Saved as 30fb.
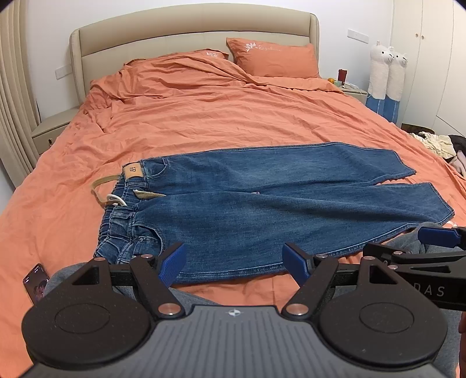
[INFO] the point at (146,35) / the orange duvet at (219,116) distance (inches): 41
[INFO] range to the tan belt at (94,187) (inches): 19
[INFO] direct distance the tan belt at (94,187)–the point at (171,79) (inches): 32
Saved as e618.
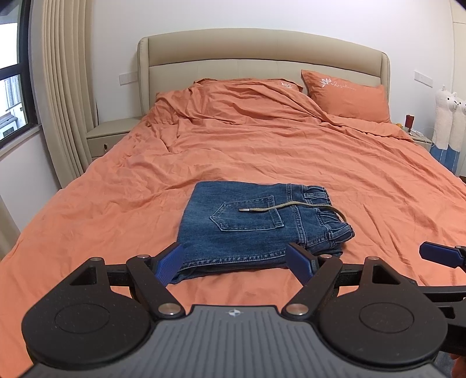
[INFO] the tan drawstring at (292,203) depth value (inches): 18
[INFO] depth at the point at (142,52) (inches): 48
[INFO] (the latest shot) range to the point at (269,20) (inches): 47
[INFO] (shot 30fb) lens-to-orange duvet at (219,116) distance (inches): 32
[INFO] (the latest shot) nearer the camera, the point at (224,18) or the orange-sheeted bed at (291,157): orange-sheeted bed at (291,157)
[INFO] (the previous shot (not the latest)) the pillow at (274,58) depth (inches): 49
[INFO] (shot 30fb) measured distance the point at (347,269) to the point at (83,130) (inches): 41
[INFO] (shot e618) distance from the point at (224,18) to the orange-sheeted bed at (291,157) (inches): 49
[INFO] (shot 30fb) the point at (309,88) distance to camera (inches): 46
